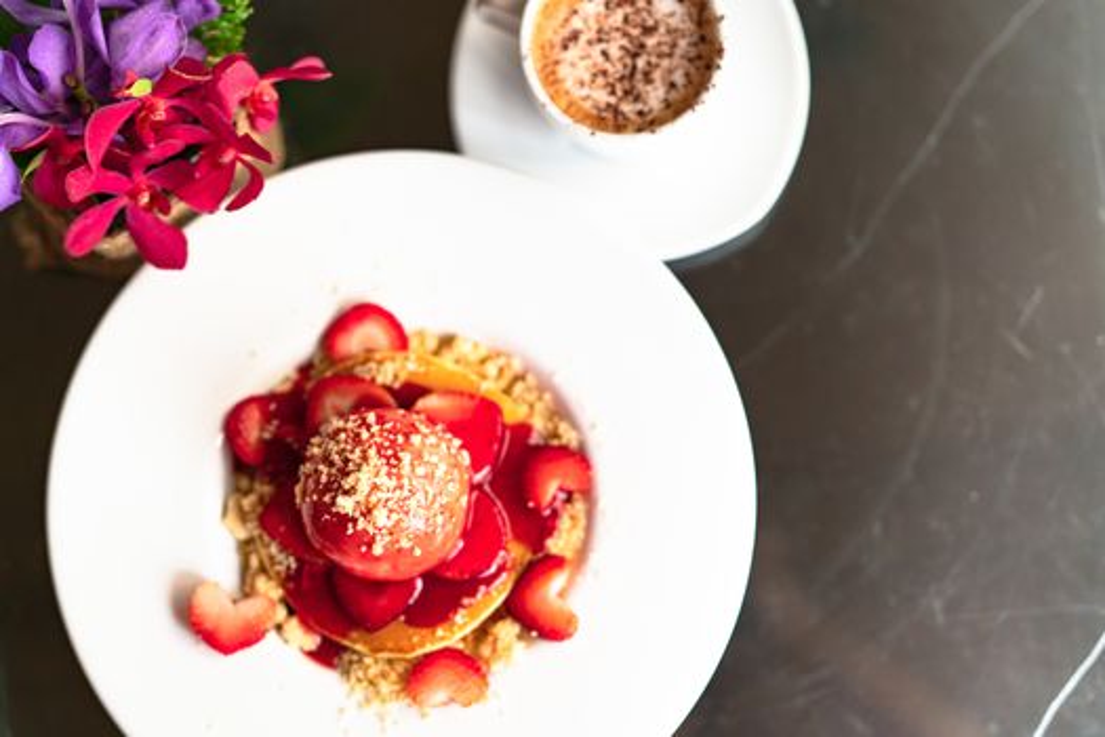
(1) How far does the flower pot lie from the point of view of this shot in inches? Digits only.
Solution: 29.2
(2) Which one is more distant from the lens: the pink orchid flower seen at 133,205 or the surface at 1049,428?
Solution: surface at 1049,428
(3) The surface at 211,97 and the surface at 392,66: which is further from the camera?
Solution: surface at 392,66
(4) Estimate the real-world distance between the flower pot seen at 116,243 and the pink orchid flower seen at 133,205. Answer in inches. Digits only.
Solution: 3.1
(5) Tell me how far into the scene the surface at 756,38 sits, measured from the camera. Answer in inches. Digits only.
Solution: 30.3
